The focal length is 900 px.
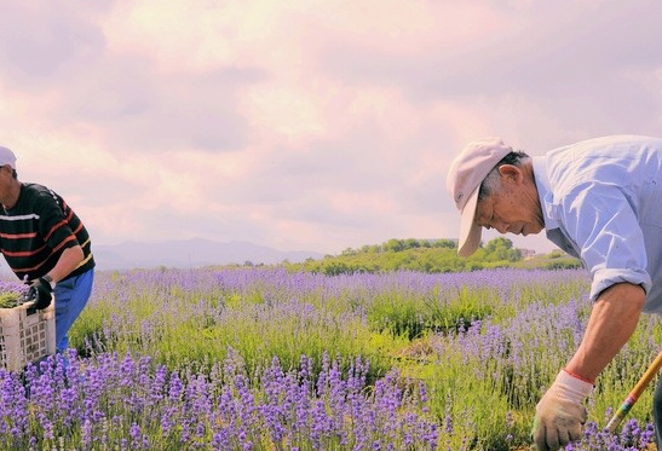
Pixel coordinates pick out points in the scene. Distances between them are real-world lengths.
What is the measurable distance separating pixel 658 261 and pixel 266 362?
3.52 metres

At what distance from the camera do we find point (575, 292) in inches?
368

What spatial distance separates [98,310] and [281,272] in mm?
3645

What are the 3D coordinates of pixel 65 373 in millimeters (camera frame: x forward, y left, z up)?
(4469, 1345, -749)

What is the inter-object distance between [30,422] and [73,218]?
5.52 feet

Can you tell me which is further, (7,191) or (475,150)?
(7,191)

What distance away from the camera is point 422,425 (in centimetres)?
350

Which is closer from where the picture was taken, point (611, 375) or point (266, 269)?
point (611, 375)

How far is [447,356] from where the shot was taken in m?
5.96

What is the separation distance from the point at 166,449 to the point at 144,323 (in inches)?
132

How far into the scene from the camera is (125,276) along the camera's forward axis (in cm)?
1162

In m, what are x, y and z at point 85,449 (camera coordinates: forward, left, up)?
(3.44, 0.96, -0.88)

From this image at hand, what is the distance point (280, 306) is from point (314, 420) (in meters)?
4.09

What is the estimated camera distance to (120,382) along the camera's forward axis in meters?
4.09

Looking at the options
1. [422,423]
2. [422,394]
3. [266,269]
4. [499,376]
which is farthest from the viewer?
[266,269]

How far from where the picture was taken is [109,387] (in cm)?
405

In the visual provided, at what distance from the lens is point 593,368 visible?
2.46 m

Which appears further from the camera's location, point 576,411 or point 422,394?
point 422,394

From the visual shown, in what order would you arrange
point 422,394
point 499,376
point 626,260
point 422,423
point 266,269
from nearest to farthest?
point 626,260, point 422,423, point 422,394, point 499,376, point 266,269

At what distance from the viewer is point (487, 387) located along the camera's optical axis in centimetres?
520

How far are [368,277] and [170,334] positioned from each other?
13.0 feet

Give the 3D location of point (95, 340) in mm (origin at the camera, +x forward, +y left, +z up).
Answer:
(7405, 1977, -963)

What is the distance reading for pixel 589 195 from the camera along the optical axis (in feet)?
8.56
